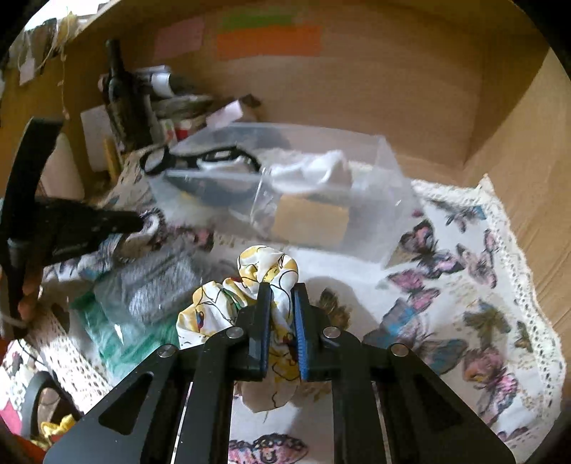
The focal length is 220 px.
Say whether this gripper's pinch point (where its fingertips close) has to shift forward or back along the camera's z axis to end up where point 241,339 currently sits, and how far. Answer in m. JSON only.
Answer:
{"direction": "back", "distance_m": 0.057}

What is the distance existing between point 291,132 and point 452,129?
1.017 feet

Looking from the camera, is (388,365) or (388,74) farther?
(388,74)

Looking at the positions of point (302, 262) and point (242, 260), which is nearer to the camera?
point (242, 260)

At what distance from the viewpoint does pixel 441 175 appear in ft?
1.122

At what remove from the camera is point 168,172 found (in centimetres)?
18.0

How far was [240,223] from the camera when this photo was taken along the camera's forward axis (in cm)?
20.7

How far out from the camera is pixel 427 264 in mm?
191

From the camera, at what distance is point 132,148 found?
292 millimetres

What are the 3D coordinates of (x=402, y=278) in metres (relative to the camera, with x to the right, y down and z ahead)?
(0.112, 0.038, 0.178)

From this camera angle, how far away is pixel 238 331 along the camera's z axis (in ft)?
0.252

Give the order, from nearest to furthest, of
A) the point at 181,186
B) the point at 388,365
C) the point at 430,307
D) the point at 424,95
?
the point at 388,365 < the point at 430,307 < the point at 181,186 < the point at 424,95

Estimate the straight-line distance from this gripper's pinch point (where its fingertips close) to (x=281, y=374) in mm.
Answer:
49

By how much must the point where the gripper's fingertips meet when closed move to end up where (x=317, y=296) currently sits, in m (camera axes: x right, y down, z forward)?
(0.029, 0.011, 0.038)

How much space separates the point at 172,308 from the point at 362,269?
0.519ft

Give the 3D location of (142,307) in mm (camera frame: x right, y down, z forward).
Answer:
(-90, 46, 119)

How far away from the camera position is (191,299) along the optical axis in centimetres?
14.0

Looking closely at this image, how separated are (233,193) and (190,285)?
3.29 inches

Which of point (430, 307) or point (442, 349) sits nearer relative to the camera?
point (442, 349)

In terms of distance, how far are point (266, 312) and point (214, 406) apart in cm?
5.0

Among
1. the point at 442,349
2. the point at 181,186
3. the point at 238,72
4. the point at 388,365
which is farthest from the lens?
the point at 238,72

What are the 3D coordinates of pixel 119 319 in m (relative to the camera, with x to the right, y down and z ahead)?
(-0.103, 0.053, 0.107)

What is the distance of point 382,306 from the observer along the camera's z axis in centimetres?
15.8

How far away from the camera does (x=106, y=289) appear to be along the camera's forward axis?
11.4 centimetres

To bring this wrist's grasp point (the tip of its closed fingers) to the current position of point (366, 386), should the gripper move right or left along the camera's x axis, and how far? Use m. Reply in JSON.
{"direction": "right", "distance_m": 0.024}

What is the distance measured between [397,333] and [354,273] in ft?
0.223

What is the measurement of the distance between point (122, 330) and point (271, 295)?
10.2 centimetres
